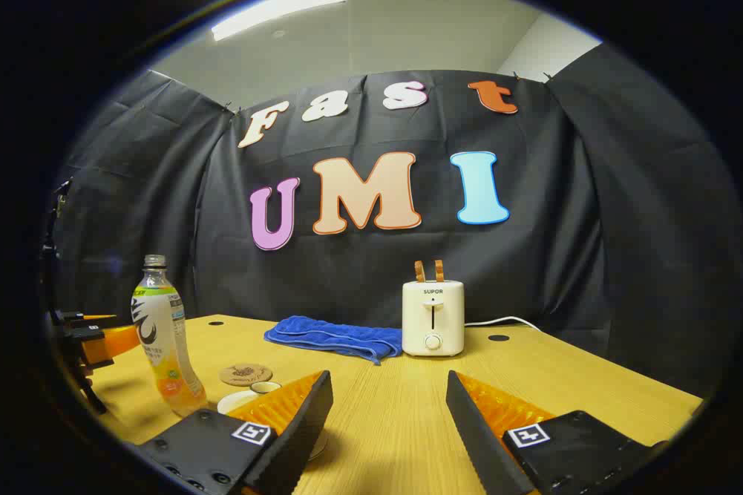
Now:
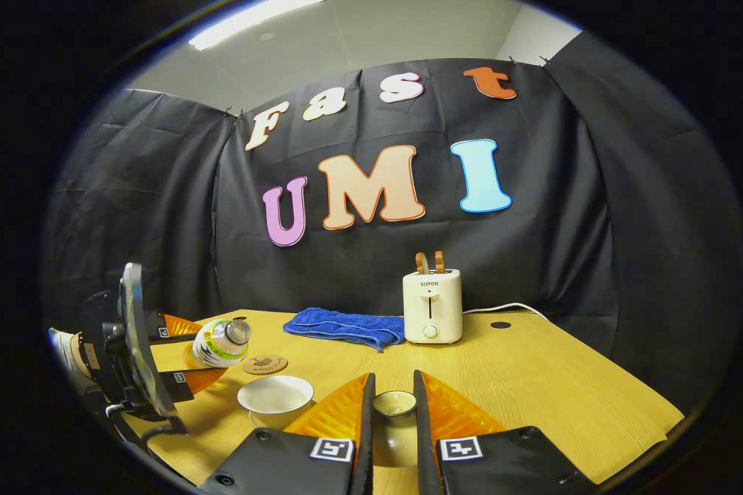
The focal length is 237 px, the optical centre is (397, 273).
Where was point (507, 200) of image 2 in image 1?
[504, 212]
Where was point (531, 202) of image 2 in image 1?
[528, 216]
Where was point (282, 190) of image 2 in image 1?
[272, 190]
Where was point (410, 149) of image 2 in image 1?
[410, 157]
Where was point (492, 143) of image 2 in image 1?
[492, 156]
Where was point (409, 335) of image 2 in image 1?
[407, 346]
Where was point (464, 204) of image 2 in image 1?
[461, 215]
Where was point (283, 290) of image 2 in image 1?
[264, 297]
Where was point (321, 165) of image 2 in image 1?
[317, 167]
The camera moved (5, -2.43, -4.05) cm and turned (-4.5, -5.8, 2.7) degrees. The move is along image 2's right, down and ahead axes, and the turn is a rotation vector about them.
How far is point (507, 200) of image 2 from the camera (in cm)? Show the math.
Same point in image 1: (504, 212)
Lens distortion: too large to triangulate
Depth by eye ≈ 67.4 cm
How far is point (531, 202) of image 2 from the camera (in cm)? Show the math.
Same point in image 1: (528, 216)
Lens distortion: too large to triangulate
Depth by eye ≈ 62.4 cm
